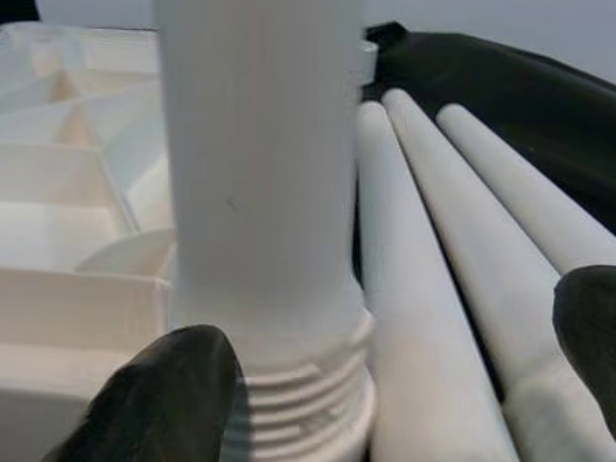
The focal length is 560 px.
Which is more close to camera, pixel (x=33, y=254) or pixel (x=492, y=431)? Going with pixel (x=492, y=431).
Which is more close to camera, pixel (x=230, y=110) or pixel (x=429, y=212)? Going with pixel (x=230, y=110).
Which is more close to camera, pixel (x=235, y=276) or pixel (x=568, y=233)? Going with pixel (x=235, y=276).
distance camera pixel (x=70, y=196)
Measure in m. 0.274 meters from the camera.
Estimate the distance that separates pixel (x=33, y=254) and pixel (x=70, y=196). Measure in m. My estimate is 0.047 meters.
Please compute the straight-line distance between pixel (x=230, y=110) and pixel (x=568, y=233). Measure in m. About 0.161 meters, straight-line.
